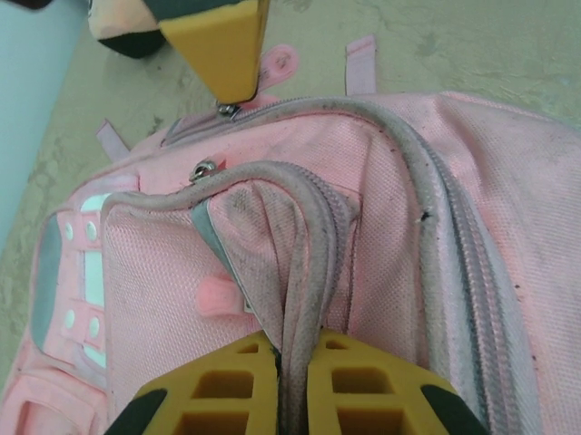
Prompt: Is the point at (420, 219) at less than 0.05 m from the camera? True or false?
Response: False.

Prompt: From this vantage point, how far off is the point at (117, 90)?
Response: ~0.502 m.

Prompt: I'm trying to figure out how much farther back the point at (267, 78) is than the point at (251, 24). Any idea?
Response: ~0.241 m.

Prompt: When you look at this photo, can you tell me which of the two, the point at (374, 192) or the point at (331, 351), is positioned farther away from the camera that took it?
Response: The point at (374, 192).

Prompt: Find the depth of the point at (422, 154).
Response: ~0.092 m.

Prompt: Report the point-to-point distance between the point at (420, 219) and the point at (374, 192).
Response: ~0.016 m.

